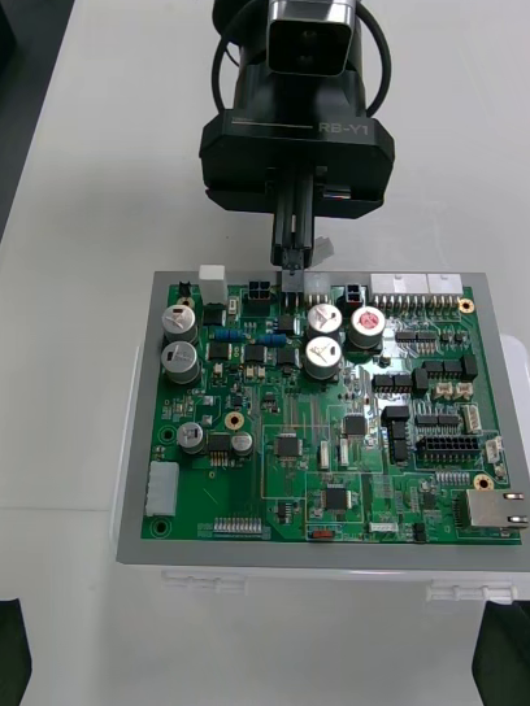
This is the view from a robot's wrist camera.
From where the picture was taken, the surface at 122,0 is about 708mm away.
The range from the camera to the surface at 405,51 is 653mm.
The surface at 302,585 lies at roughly 363mm from the camera.
